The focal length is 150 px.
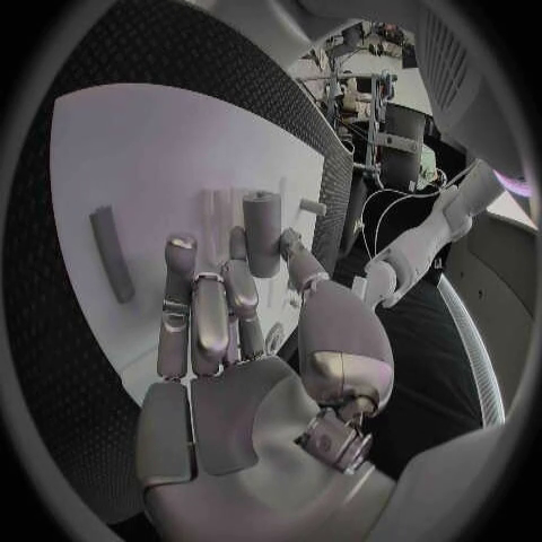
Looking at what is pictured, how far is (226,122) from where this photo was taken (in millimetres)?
108

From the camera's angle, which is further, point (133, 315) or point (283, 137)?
point (283, 137)

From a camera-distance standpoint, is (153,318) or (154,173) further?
(153,318)

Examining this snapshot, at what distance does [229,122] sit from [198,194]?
0.061m

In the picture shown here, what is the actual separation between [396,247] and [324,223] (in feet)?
0.682

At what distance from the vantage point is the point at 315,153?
24.9cm

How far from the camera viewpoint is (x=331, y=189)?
37.8 centimetres

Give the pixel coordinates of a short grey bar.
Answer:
(108,254)

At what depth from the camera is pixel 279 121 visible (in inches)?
6.16

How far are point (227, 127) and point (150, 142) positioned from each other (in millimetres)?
67

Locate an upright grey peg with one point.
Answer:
(262,232)

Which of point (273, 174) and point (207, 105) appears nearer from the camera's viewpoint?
point (207, 105)

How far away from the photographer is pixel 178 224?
0.349 feet

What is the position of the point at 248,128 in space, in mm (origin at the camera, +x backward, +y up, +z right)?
(-127, 114, -18)

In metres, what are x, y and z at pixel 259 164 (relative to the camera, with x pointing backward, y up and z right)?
(-0.152, 0.093, -0.009)

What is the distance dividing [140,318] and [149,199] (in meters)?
0.076

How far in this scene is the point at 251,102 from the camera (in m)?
0.118

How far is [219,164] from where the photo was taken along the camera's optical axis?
0.384 feet

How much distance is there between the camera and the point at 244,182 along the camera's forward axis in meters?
0.145
